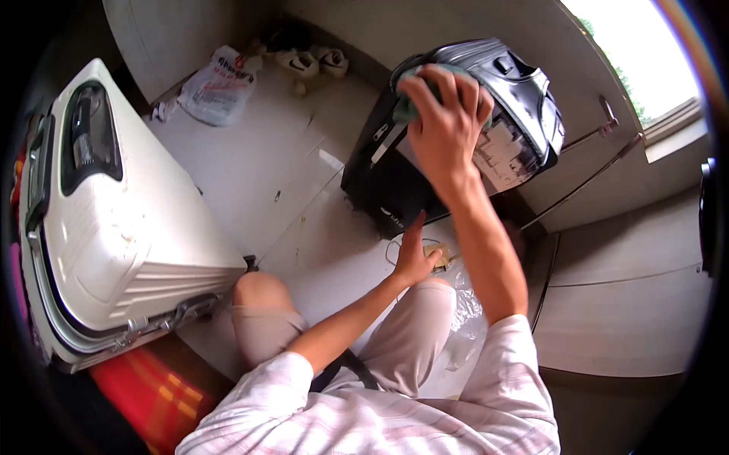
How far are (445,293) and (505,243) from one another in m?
0.240

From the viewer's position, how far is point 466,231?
27.9 cm

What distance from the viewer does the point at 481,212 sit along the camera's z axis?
0.261 metres

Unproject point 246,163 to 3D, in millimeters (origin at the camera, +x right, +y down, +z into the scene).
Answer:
(-437, -208, 776)

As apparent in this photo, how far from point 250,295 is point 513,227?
1.067 m

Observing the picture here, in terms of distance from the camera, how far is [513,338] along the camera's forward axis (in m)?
0.232

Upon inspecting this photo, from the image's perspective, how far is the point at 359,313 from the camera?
402mm

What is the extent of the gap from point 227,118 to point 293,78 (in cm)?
34.4

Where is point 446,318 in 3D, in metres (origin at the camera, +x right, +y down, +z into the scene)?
(0.186, 0.224, 0.469)

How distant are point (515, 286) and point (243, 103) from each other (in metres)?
1.083

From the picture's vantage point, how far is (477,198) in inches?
10.20

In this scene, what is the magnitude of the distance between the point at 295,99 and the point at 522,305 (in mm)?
1038

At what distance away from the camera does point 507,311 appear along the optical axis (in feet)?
0.879

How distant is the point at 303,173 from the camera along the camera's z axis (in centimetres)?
84.2

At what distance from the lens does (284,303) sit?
388mm

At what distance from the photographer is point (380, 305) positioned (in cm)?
40.9

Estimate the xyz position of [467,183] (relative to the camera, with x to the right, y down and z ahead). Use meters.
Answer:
(0.122, -0.043, 0.253)
